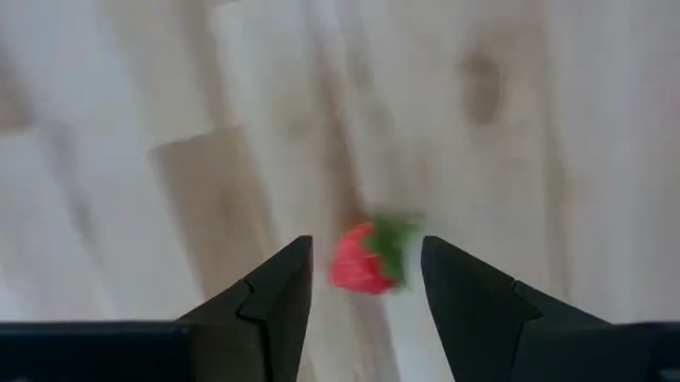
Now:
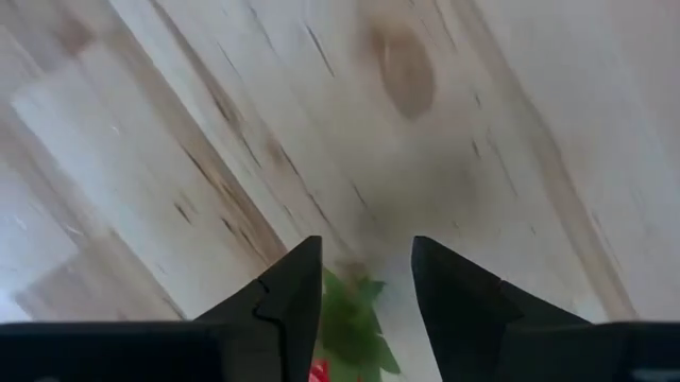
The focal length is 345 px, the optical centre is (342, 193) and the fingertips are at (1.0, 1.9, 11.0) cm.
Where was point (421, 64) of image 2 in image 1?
[497, 91]
